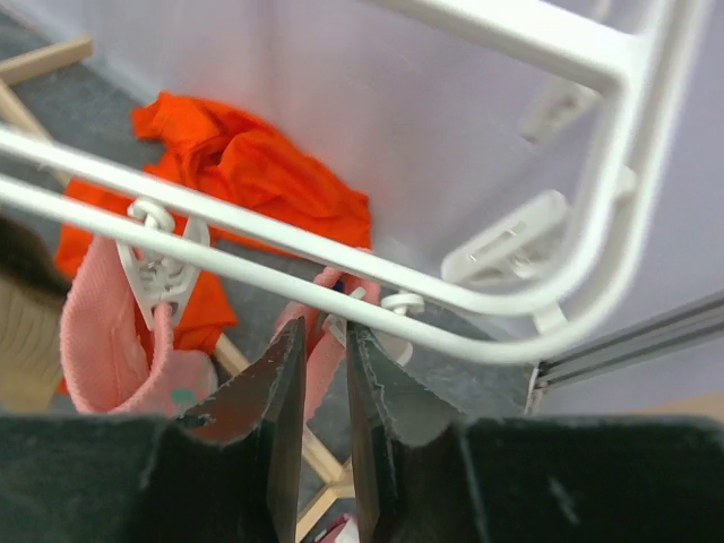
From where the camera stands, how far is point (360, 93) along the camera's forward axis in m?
0.500

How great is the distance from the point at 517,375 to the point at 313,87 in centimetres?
43.1

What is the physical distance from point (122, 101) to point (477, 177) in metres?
0.444

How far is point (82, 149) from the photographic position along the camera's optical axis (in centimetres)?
54.7

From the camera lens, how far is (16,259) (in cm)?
20.6

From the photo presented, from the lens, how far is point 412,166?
1.774 ft

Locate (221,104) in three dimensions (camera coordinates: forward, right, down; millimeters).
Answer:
(582, -171, -202)

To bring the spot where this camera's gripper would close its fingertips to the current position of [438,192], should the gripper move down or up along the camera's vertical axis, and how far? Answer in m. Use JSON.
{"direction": "up", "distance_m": 0.105}

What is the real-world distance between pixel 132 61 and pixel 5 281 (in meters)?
0.503

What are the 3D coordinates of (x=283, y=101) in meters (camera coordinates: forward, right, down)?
(0.550, -0.090, -0.193)

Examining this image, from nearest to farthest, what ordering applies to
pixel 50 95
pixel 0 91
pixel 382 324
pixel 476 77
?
pixel 382 324 → pixel 476 77 → pixel 0 91 → pixel 50 95

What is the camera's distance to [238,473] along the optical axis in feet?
0.152

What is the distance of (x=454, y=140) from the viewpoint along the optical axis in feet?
1.620

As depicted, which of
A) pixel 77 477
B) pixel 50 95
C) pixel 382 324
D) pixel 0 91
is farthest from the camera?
pixel 50 95

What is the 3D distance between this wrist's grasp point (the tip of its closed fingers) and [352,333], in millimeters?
22

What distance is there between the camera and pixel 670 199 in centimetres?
44.2

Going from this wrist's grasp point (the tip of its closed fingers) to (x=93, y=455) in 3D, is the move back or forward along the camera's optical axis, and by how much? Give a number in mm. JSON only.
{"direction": "back", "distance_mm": 118}

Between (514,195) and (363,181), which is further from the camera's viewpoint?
(363,181)

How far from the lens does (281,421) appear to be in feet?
0.241

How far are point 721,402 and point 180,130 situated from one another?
53.7cm

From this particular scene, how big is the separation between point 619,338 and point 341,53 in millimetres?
442

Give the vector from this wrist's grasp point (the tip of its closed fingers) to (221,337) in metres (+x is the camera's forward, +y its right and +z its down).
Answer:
(0.323, -0.128, 0.048)

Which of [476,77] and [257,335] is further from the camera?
[257,335]

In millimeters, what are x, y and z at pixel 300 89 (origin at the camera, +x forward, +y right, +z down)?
(528, -68, -197)

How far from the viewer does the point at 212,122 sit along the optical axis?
0.566 meters

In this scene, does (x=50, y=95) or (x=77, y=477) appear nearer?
(x=77, y=477)

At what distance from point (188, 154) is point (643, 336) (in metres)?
0.539
